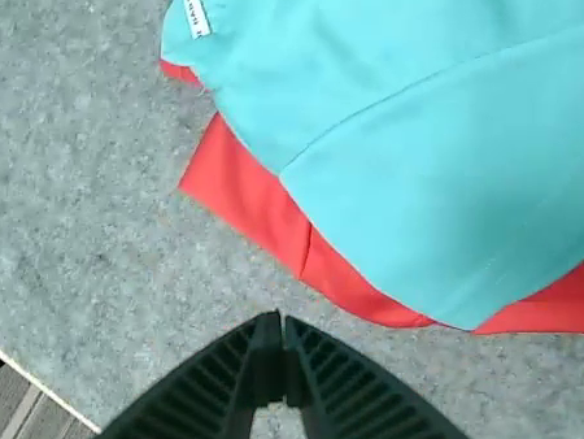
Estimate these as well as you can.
- What distance is the surface at x=31, y=331 from the camera at (centimeters)?
- 31.4 centimetres
- Check if the surface at x=496, y=363 is closer to camera than the surface at x=27, y=418.
- yes
- The surface at x=306, y=211 closer than the surface at x=90, y=168?
- yes
- Tell me the distance from the viewpoint to the surface at x=578, y=217. Use centimeters.
- 19.0 centimetres
- The surface at x=247, y=61 — depth (centimeters)?
- 23.0 centimetres
